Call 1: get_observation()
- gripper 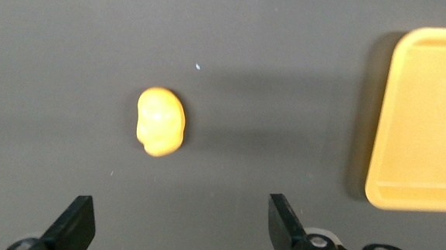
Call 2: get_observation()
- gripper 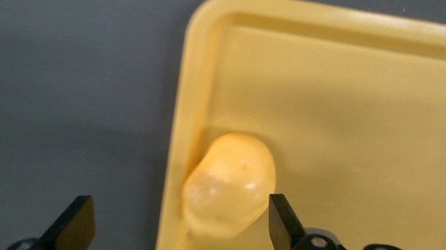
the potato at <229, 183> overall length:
3.6 inches
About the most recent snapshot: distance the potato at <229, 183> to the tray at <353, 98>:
5.0 inches
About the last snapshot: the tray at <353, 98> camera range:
9.8 inches
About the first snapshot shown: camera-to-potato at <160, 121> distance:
15.3 inches
